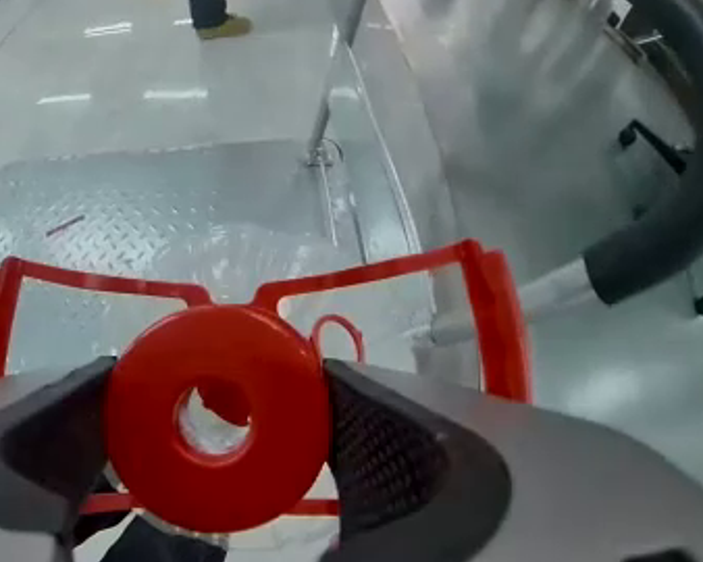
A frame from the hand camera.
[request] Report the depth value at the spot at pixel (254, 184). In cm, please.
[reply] 72.9 cm.
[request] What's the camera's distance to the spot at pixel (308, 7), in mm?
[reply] The depth is 1303 mm.
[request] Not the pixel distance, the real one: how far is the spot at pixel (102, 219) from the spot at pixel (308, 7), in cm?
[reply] approx 154.9 cm
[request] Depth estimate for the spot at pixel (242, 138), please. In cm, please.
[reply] Its depth is about 95.9 cm.
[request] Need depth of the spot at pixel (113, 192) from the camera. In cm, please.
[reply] 61.9 cm from the camera.
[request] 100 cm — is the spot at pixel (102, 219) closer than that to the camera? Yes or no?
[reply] Yes
